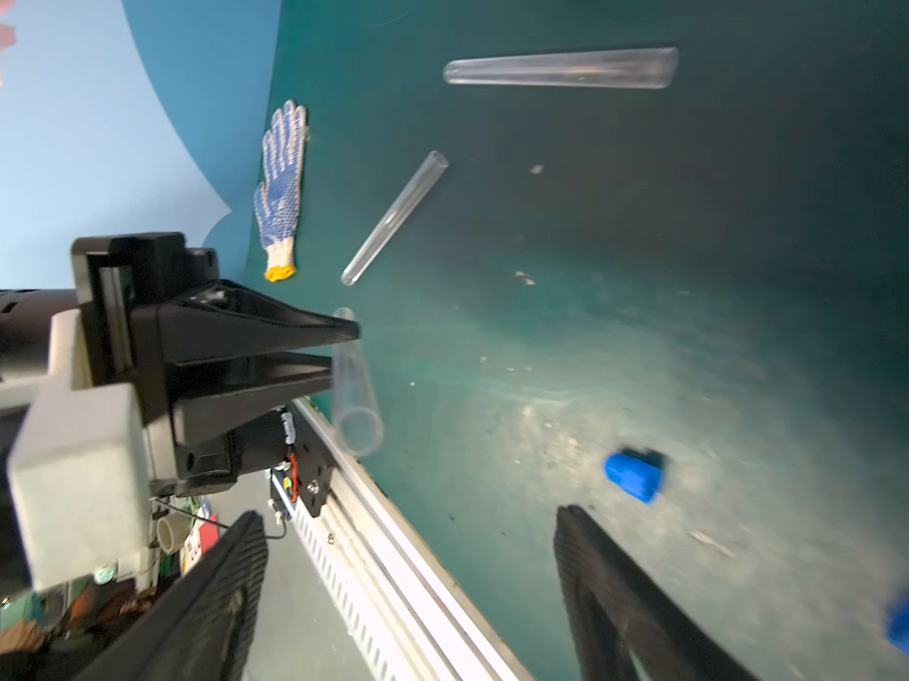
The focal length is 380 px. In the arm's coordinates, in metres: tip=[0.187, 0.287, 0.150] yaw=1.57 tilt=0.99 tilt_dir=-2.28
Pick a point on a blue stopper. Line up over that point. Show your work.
Blue stopper: pixel (630, 474)
Spot straight below the gripper: (619, 454)
Gap right in the image ≈ 0.006 m
Gap up in the image ≈ -0.006 m
Image right, in the arm's axes = (cos(yaw), sin(yaw)) = (cos(1.57), sin(1.57)) = (0.001, 1.000)
Image up, in the arm's axes = (-sin(yaw), cos(yaw)) = (-1.000, 0.001)
Move = gap right × image right + gap up × image up = 0.006 × (0.001, 1.000) + (-0.006) × (-1.000, 0.001) = (0.006, 0.006) m
Goal = tip + move = (0.187, 0.287) + (0.006, 0.006) = (0.193, 0.293) m
Length of the move = √(0.006² + 0.006²) = 0.008 m
Lined up to begin with (within 0.02 m)? 0.008 < 0.02, so yes
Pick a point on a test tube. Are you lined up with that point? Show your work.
Test tube: pixel (433, 166)
Spot straight below the gripper: (619, 454)
Gap right in the image ≈ -0.123 m
Gap up in the image ≈ 0.181 m
Image right, in the arm's axes = (cos(yaw), sin(yaw)) = (cos(1.57), sin(1.57)) = (0.001, 1.000)
Image up, in the arm's axes = (-sin(yaw), cos(yaw)) = (-1.000, 0.001)
Move = gap right × image right + gap up × image up = -0.123 × (0.001, 1.000) + 0.181 × (-1.000, 0.001) = (-0.181, -0.123) m
Goal = tip + move = (0.187, 0.287) + (-0.181, -0.123) = (0.006, 0.164) m
Length of the move = √((-0.181)² + (-0.123)²) = 0.219 m
Lined up (within 0.02 m)? 0.219 ≥ 0.02, so no
